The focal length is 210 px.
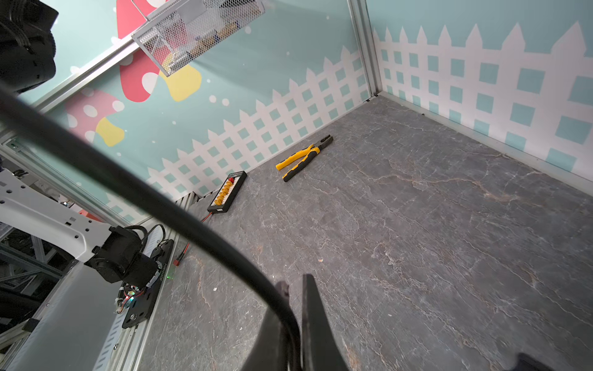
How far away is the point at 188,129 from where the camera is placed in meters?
0.651

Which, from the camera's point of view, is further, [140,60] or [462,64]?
[140,60]

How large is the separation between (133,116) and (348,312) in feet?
2.339

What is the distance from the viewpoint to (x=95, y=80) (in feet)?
1.781

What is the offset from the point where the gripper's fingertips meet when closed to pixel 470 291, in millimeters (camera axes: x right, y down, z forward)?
(205, 70, 143)

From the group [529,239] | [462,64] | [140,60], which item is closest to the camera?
[529,239]

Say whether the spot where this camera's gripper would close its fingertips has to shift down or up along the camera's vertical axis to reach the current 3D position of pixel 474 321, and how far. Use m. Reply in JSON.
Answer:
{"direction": "down", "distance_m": 0.090}

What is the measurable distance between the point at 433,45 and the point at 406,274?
1.370 ft

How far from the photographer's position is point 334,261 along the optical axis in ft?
1.107

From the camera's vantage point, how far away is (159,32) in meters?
0.410

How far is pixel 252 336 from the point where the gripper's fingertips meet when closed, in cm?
28.5

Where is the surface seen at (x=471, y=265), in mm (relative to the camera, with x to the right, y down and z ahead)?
(220, 98, 254)

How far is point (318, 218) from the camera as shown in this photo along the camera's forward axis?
16.31 inches

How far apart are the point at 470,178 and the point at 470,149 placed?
68 mm

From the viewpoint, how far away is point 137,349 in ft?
1.301

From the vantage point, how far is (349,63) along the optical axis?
0.645 m

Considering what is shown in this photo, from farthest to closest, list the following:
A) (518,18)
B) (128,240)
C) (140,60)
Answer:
(140,60) → (128,240) → (518,18)

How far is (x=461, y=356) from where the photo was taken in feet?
0.684

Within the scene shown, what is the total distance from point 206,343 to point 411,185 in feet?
1.402

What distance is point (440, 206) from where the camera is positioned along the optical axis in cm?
32.0

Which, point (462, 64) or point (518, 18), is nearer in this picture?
point (518, 18)

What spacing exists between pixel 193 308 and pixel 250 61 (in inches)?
22.87

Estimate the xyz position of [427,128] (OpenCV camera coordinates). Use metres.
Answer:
(0.291, -0.103, 0.443)

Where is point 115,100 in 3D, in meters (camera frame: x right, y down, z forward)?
(-0.490, -0.204, 0.574)

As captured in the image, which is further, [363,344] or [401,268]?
[401,268]

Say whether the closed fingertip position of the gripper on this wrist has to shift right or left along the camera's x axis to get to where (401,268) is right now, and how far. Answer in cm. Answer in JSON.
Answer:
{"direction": "right", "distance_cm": 15.2}

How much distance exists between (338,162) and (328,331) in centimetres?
45.4
